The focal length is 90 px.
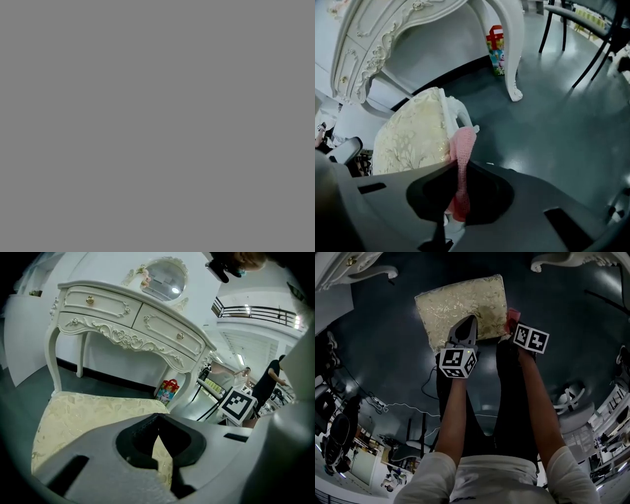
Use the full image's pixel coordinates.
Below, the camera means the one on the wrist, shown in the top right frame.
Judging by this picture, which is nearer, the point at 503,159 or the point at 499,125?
the point at 503,159

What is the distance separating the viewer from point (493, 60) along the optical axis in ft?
1.567

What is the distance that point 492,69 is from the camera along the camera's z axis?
64.3 centimetres

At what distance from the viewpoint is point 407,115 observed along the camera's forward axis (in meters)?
0.147

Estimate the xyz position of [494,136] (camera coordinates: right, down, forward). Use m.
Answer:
(0.129, 0.063, 0.489)

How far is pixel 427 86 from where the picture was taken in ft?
2.553

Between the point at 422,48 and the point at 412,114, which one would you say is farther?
the point at 422,48

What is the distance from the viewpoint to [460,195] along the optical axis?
0.099m

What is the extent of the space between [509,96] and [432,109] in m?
0.524

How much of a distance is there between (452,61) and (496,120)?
598 millimetres

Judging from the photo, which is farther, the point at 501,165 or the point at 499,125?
the point at 499,125

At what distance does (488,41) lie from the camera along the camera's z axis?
35.6 cm

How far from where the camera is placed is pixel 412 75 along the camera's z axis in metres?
0.612

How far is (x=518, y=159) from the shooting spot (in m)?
0.412

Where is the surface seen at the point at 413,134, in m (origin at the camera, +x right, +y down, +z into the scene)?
(-0.099, 0.016, 0.126)

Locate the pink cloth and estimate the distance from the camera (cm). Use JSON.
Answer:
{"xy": [463, 143], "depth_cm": 10.6}

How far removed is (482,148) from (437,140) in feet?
1.329

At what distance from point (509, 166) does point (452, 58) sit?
85.6 cm
